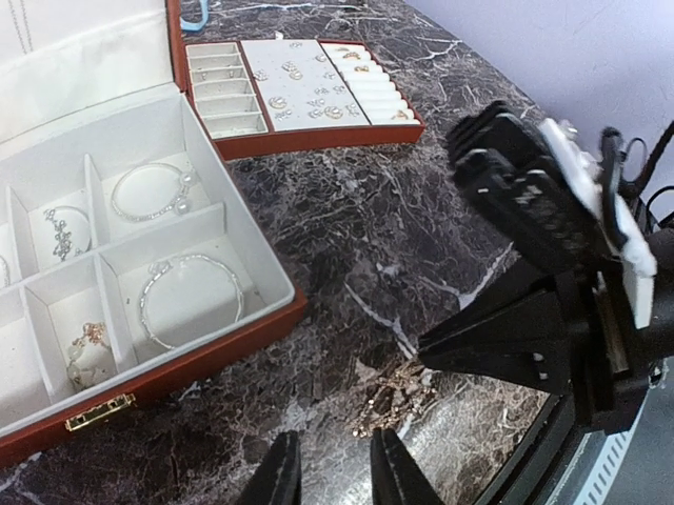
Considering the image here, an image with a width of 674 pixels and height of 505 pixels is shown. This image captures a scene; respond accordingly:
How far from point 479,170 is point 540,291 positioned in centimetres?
7.7

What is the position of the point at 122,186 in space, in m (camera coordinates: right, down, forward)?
(-0.153, -0.050, 0.236)

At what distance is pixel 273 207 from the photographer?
26.7 centimetres

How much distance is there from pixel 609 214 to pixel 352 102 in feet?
0.928

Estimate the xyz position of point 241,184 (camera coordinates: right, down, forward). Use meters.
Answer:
(-0.066, -0.053, 0.270)

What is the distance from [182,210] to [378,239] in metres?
0.147

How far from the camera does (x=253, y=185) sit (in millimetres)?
272

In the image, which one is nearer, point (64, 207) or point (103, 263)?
point (103, 263)

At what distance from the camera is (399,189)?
0.307 metres

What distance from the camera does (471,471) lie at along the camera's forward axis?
0.204 metres

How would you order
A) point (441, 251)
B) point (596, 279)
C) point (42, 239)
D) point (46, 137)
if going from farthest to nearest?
point (441, 251)
point (42, 239)
point (46, 137)
point (596, 279)

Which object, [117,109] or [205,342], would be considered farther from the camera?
[117,109]

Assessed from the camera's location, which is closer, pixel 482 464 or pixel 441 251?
pixel 482 464

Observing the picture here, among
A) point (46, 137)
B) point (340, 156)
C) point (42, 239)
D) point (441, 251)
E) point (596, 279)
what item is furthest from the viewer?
point (340, 156)

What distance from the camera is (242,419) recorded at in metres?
0.192

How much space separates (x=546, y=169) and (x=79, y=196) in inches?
11.19

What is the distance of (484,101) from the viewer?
0.437m

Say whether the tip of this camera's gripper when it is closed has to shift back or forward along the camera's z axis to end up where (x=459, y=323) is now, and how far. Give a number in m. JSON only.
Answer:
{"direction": "forward", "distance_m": 0.071}

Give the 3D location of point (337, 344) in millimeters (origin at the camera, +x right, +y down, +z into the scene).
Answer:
(6, 58, 229)

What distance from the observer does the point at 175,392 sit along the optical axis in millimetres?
188

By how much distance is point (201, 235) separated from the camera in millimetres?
225

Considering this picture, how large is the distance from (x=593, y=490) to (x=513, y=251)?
23.8cm

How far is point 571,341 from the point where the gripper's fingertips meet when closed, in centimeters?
9.2

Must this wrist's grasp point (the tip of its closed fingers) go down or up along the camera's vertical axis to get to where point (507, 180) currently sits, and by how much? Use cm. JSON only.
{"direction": "up", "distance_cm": 7.2}

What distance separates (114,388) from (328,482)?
131mm

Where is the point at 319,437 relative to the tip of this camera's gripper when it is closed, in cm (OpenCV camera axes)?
(-0.8, 5.5, 10.4)

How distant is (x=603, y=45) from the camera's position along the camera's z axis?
40.0 cm
